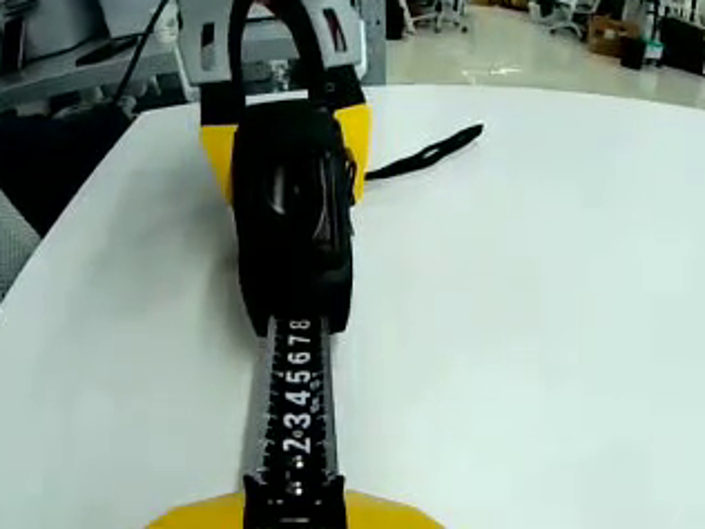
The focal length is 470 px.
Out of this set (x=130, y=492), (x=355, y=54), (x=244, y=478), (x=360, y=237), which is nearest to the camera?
(x=244, y=478)

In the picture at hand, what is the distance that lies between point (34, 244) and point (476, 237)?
11.59 inches

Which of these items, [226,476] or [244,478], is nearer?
[244,478]

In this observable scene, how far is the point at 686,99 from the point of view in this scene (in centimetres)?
307.7

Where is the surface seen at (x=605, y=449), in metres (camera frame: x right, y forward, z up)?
(0.101, 0.156, -0.071)

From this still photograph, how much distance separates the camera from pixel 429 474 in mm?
155

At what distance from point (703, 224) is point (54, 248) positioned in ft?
1.497

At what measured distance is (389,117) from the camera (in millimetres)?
402

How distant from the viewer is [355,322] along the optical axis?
0.214 meters

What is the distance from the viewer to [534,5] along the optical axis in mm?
4540

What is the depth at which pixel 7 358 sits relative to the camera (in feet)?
0.623

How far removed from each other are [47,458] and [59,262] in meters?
0.144

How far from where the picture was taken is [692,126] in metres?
0.443

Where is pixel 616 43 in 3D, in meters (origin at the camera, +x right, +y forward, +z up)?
(2.616, 3.694, 2.116)

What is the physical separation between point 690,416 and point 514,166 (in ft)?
0.724

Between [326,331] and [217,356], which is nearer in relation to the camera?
[326,331]

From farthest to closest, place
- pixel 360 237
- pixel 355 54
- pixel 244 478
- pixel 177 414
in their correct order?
pixel 360 237
pixel 355 54
pixel 177 414
pixel 244 478

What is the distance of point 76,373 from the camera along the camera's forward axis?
7.30 inches

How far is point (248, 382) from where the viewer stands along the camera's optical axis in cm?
18.7

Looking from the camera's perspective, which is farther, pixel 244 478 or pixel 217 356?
pixel 217 356

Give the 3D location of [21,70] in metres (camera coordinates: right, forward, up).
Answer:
(-0.870, 0.957, 0.534)

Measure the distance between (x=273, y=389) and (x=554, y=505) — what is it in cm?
10.8

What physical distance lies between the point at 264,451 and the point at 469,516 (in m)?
0.075
